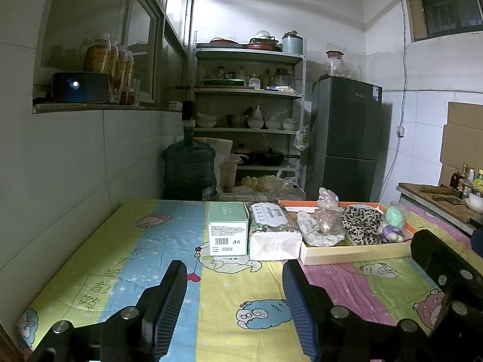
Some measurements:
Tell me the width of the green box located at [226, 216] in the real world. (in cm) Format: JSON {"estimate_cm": 6.5}
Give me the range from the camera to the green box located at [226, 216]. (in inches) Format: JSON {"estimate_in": 15.9}
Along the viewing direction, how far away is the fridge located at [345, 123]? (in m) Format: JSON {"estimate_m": 1.921}
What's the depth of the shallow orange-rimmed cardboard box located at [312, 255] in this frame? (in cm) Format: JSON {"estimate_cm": 37.4}
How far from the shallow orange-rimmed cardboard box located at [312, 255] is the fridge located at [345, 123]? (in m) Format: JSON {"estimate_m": 1.931}
